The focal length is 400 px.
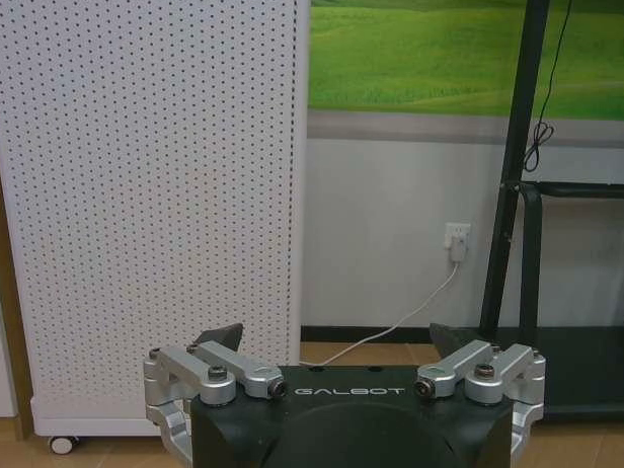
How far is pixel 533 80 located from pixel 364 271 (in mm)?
738

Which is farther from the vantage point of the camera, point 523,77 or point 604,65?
point 604,65

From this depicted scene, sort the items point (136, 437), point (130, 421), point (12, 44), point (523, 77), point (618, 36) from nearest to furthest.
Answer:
point (12, 44)
point (130, 421)
point (136, 437)
point (523, 77)
point (618, 36)

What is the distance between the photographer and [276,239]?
30.06 inches

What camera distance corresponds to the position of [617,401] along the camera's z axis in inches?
38.26

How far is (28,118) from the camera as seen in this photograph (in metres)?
0.698

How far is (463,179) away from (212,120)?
2.854 ft

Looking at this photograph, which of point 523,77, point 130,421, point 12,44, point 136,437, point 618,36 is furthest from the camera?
point 618,36

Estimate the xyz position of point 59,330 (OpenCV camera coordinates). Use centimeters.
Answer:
(-50.4, 19.3, 79.4)

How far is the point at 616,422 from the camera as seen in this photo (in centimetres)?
102.3

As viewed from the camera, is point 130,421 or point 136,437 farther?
point 136,437

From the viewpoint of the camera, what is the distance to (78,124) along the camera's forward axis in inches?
27.69

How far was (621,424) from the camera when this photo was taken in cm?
101.5

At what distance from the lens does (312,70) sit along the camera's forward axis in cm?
118.8

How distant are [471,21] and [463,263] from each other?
29.35 inches

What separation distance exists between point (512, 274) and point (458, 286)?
0.189 m

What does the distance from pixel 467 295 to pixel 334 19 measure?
97.7 centimetres

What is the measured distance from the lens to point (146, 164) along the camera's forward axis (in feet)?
2.374

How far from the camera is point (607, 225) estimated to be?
132.2 cm

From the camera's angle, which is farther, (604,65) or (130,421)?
(604,65)

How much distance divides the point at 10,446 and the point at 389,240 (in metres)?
1.116

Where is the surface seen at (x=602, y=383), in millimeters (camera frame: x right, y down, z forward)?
(779, 401, 1047)

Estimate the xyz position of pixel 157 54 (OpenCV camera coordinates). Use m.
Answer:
(-0.262, -0.305, 0.681)
